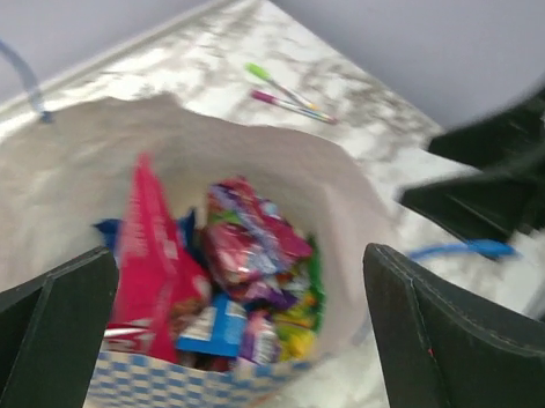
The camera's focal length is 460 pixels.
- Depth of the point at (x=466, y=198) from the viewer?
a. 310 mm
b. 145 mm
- a.
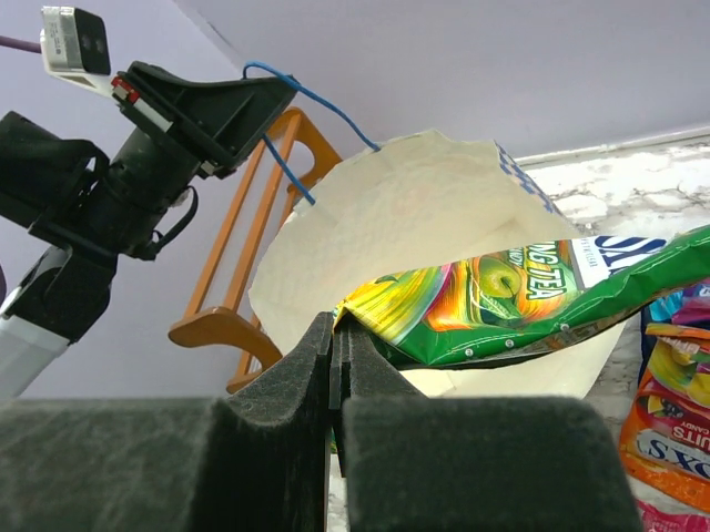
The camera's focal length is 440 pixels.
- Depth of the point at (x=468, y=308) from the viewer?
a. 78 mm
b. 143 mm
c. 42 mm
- b.
